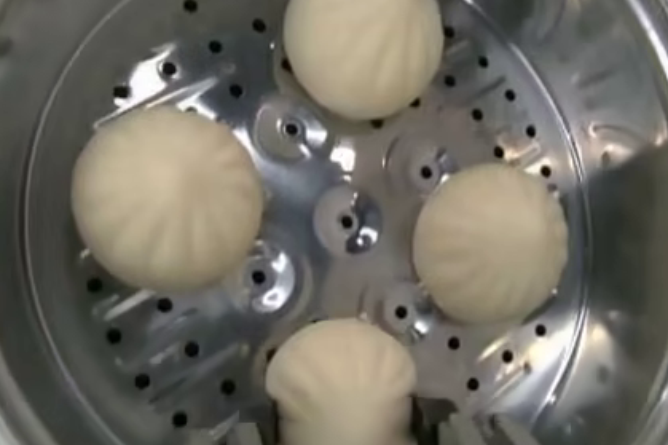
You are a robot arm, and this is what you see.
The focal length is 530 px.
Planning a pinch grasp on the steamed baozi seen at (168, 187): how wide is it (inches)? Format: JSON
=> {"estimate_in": 2.6}
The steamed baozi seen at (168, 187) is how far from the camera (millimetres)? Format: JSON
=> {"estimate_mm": 178}
